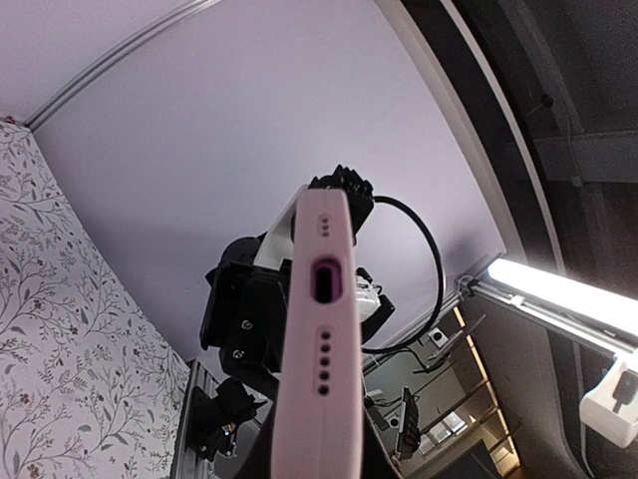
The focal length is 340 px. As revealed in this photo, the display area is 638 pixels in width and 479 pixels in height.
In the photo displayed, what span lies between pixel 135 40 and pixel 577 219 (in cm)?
286.0

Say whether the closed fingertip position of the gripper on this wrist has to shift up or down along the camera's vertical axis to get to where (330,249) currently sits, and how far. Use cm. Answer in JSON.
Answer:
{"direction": "up", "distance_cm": 4.8}

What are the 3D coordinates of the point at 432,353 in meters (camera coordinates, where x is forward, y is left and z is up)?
(0.872, -0.324, -0.331)

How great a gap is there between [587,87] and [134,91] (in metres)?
2.49

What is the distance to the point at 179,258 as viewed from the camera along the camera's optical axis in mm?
750

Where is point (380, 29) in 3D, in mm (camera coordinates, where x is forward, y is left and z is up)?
(785, -172, 547)

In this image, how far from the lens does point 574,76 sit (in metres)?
1.62

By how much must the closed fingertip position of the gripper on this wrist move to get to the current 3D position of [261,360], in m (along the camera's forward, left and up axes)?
(0.109, 0.034, -0.027)

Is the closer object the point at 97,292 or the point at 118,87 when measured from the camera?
the point at 97,292

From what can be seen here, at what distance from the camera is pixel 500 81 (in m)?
1.75

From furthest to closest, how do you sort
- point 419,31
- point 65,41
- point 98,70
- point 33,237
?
point 419,31
point 98,70
point 65,41
point 33,237

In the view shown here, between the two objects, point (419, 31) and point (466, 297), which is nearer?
point (466, 297)

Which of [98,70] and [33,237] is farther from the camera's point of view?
[98,70]

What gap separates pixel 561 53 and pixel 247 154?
2191mm

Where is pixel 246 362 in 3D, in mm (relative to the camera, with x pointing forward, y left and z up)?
(200, 43, -80)

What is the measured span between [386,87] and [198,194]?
53.8cm

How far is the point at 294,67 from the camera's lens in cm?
75.6

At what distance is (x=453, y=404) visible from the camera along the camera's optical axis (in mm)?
4277

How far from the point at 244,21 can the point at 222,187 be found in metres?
0.42

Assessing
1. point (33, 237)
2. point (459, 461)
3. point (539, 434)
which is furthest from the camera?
point (539, 434)

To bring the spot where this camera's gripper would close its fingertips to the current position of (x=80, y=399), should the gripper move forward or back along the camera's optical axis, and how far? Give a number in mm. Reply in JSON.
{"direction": "forward", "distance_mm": 252}

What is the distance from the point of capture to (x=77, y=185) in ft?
2.18

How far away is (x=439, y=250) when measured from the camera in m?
0.91

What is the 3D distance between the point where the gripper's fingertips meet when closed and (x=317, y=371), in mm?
41

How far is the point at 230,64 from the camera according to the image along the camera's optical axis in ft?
2.36

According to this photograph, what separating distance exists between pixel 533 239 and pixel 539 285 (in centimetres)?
235.6

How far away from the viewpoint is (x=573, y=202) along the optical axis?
205.3 cm
